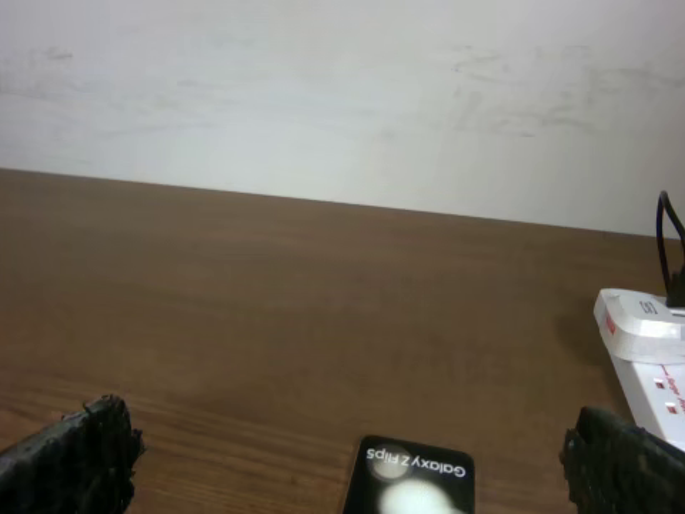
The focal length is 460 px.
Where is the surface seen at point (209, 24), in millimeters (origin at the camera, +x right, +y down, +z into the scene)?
(-162, -282, 565)

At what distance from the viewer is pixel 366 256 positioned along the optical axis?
1.681 ft

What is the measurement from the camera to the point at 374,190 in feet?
2.035

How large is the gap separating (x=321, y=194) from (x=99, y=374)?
0.372 metres

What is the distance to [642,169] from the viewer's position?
536 mm

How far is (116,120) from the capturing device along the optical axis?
65.1 centimetres

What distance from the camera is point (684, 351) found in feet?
1.038

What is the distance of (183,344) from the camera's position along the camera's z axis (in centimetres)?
38.1

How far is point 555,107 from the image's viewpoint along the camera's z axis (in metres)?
0.525

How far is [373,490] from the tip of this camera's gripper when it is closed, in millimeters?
198

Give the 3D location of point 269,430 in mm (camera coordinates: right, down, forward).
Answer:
(-48, 114, 306)

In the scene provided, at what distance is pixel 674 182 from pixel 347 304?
0.425 meters

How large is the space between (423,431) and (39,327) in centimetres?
32.9

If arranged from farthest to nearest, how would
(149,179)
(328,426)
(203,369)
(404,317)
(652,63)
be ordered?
(149,179), (652,63), (404,317), (203,369), (328,426)

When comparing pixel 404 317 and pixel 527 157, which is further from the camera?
pixel 527 157

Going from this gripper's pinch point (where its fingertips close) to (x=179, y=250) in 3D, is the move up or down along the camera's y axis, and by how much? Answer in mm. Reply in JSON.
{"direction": "up", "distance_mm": 42}

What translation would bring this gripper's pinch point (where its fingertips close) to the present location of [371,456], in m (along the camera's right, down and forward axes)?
(0.016, 0.088, 0.191)

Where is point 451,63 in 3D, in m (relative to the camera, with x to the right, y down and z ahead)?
(0.126, -0.222, 0.528)

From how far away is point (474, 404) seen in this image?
12.86 inches

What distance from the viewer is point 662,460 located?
6.7 cm

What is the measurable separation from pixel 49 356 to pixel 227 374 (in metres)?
0.144

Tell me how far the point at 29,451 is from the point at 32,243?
0.553 meters

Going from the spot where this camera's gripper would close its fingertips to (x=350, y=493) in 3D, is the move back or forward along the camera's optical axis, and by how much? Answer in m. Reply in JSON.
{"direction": "forward", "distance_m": 0.170}

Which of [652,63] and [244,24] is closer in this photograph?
[652,63]

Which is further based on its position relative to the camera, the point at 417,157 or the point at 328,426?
the point at 417,157

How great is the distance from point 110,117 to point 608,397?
67.7 centimetres

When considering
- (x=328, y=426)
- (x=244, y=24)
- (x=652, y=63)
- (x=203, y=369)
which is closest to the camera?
(x=328, y=426)
